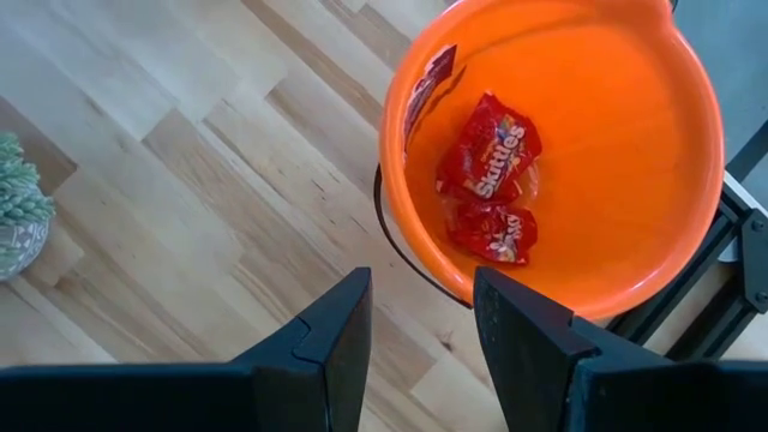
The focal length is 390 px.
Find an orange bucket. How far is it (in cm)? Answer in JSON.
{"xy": [396, 131], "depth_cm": 18.0}
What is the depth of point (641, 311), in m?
0.311
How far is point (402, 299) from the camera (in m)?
0.311
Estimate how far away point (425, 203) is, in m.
0.299
